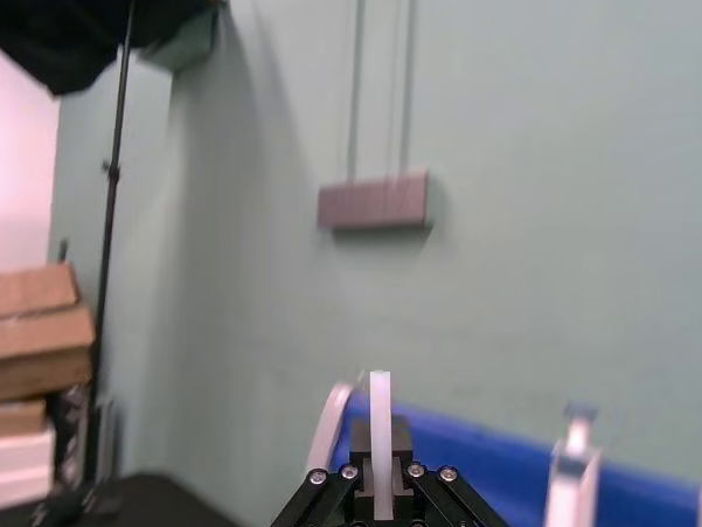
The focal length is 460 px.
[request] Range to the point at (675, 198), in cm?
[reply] 58.1 centimeters
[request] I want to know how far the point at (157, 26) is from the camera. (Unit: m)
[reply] 1.157 meters
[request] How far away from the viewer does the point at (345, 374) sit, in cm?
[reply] 92.4 centimeters
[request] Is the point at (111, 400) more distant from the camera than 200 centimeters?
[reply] no
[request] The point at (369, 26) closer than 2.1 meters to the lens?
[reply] yes
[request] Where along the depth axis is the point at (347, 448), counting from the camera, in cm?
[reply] 39.7 centimeters
